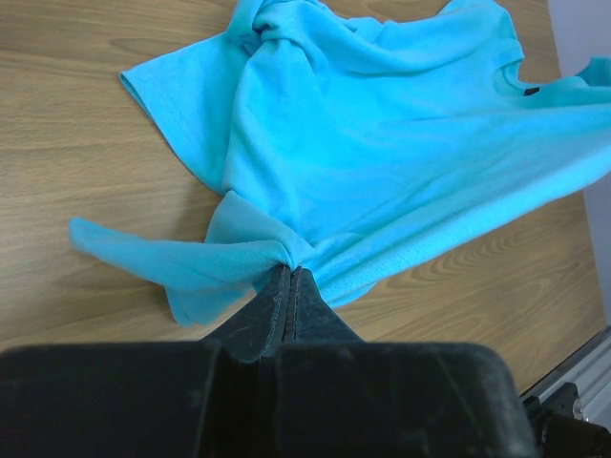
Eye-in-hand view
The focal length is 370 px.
I want the one farther from the camera, the spot at column 152, row 265 or the spot at column 240, row 175.

The spot at column 240, row 175

I want the one farther from the camera, the spot at column 481, row 251 or the spot at column 107, row 186.

The spot at column 481, row 251

I want the one farther from the camera, the spot at column 445, row 56 or the spot at column 187, row 173.

The spot at column 445, row 56

how far apart the spot at column 152, row 265 and the spot at column 445, row 56

~0.381 meters

How far from the spot at column 187, row 173 is the spot at column 481, row 251?

~0.350 meters

Length of the straight line joining the spot at column 5, row 197 and the spot at column 240, row 175?

~0.132 meters

Taking 0.37 meters as the threshold, is the spot at column 5, row 197 beyond it from the camera?

Nope

